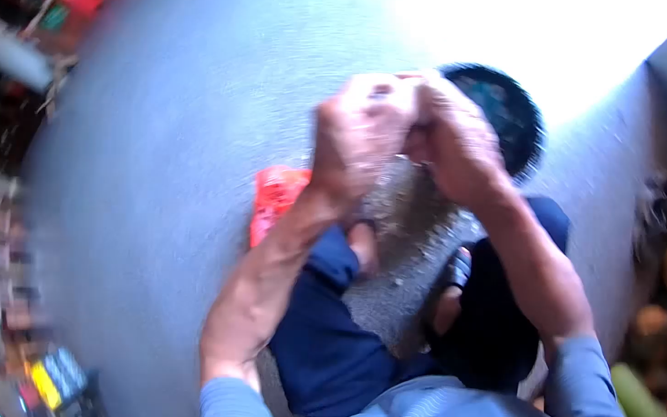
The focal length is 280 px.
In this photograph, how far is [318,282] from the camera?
0.370 m

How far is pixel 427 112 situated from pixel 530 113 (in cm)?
40.2

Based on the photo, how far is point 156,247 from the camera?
97.3cm

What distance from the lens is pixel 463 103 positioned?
0.742ft

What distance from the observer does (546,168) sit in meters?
0.629

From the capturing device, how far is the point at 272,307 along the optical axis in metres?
0.261

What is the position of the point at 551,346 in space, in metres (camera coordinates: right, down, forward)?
(0.241, 0.165, 0.221)

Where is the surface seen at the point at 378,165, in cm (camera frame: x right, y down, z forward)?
(3.5, -3.3, 21.4)

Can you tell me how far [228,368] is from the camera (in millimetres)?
238

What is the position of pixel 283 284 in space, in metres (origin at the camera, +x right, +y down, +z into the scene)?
(-0.049, 0.072, 0.261)

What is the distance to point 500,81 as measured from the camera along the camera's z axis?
1.524 ft

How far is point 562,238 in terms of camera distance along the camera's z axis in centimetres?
29.9

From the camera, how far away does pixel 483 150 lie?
20.5 centimetres

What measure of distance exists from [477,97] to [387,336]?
0.650 meters

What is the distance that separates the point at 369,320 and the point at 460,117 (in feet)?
2.119

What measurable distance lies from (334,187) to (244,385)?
21.8 centimetres
